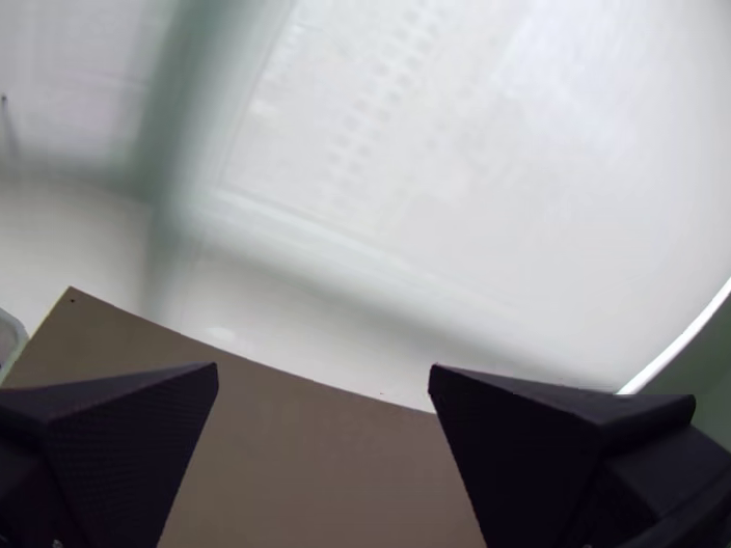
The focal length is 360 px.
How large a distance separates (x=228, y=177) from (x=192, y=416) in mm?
409

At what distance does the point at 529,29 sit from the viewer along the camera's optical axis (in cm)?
33.7

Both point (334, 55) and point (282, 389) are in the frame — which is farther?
point (282, 389)

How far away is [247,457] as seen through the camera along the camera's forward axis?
0.41 m

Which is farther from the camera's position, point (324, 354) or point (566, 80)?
point (324, 354)

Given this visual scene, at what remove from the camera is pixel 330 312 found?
591mm

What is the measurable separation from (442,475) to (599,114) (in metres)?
0.63

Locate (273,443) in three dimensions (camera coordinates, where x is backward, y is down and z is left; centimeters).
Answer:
(-45.0, 23.9, 12.4)

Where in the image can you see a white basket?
[4, 333]

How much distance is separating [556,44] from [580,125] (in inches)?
4.88

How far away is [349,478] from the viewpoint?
1.525 feet

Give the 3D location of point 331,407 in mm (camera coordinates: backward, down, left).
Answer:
(-552, 216, 51)

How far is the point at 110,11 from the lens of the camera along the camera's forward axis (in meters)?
0.26

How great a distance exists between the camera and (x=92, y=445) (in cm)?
4.3

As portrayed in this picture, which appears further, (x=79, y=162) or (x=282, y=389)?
(x=282, y=389)

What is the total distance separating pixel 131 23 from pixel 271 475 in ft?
2.01

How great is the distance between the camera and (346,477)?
0.46 metres

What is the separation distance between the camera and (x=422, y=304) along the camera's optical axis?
597 mm
